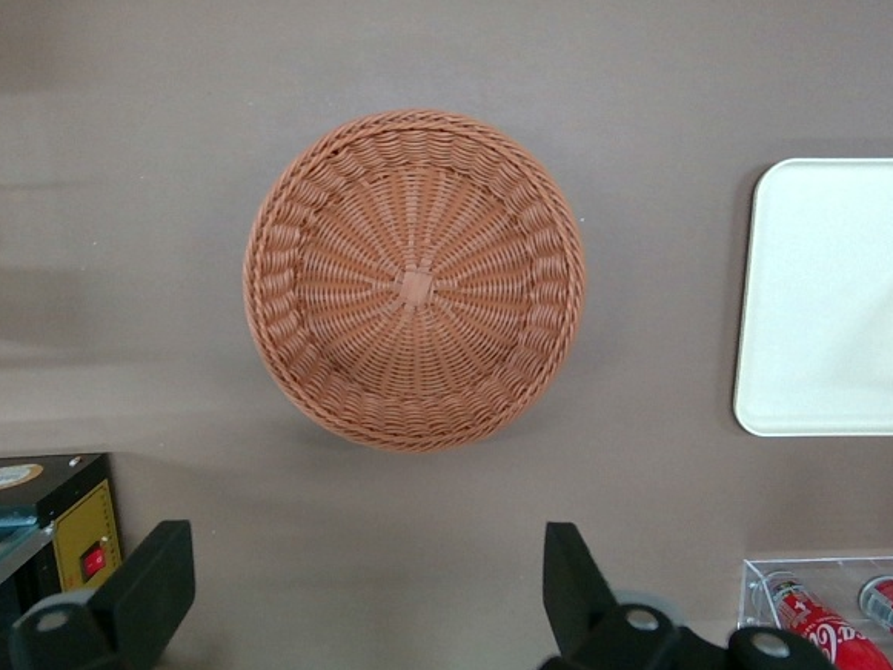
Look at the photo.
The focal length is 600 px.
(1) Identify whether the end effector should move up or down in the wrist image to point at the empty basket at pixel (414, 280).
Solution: up
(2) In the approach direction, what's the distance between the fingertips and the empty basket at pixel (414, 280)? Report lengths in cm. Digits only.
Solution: 39.7
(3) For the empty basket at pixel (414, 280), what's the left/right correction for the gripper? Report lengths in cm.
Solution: 1.1 right
